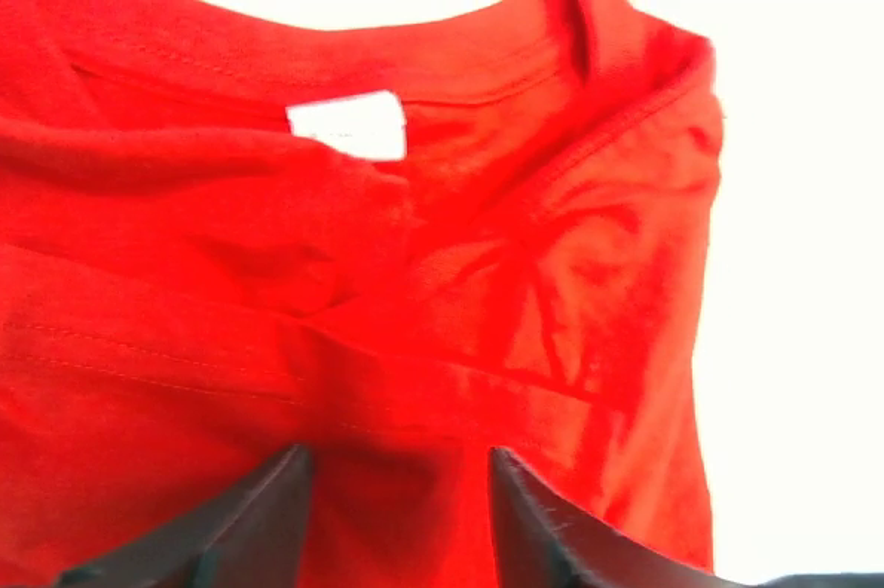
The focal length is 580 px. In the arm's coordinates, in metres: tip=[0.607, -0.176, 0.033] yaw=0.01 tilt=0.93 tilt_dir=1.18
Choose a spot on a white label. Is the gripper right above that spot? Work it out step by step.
White label: at (364, 126)
Spot straight below the gripper: (396, 456)
Error right in the picture ~ -0.009 m
Error up in the picture ~ 0.082 m
Picture right, in the arm's axes = (cos(yaw), sin(yaw)) = (cos(0.01), sin(0.01)) = (1.000, 0.010)
Picture up, in the arm's axes = (-sin(yaw), cos(yaw)) = (-0.010, 1.000)
Move = error right * picture right + error up * picture up = -0.009 * (1.000, 0.010) + 0.082 * (-0.010, 1.000) = (-0.010, 0.082) m
Goal = tip + move = (0.607, -0.176) + (-0.010, 0.082) = (0.597, -0.094) m
Length of the move = sqrt((-0.010)**2 + 0.082**2) = 0.083 m
Lined up (within 0.02 m)? 0.083 >= 0.02, so no
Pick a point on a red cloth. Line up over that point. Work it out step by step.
Red cloth: at (189, 290)
Spot straight below the gripper: (396, 456)
Error right in the picture ~ -0.049 m
Error up in the picture ~ 0.041 m
Picture right, in the arm's axes = (cos(yaw), sin(yaw)) = (cos(0.01), sin(0.01)) = (1.000, 0.010)
Picture up, in the arm's axes = (-sin(yaw), cos(yaw)) = (-0.010, 1.000)
Move = error right * picture right + error up * picture up = -0.049 * (1.000, 0.010) + 0.041 * (-0.010, 1.000) = (-0.049, 0.041) m
Goal = tip + move = (0.607, -0.176) + (-0.049, 0.041) = (0.558, -0.135) m
Length of the move = sqrt((-0.049)**2 + 0.041**2) = 0.064 m
Lined up already (within 0.02 m)? 0.064 >= 0.02, so no
